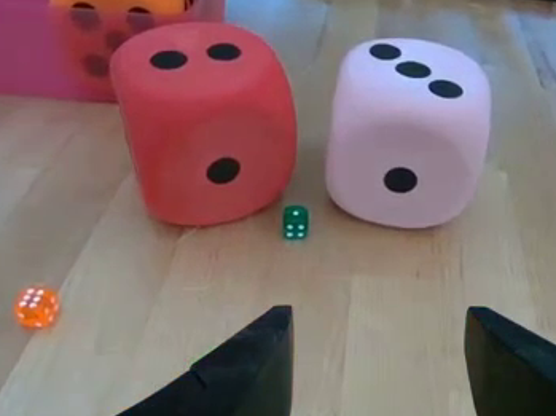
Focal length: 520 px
**Question:** State whether the orange die at <39, 305> appears left or right of the gripper.
A) right
B) left
**Answer:** B

**Question:** In this wrist-cam shot, is the red die at <198, 72> on the left or the right side of the fingers?
A) left
B) right
**Answer:** A

**Question:** The red die at <198, 72>: still ahead of the fingertips after they advance 0.08 m in the direction they face?
A) Yes
B) No
**Answer:** A

**Question:** How far forward along the gripper's axis does the orange die at <39, 305> sit relative to the gripper's fingertips?
A) 0.06 m
B) 0.11 m
C) 0.21 m
**Answer:** B

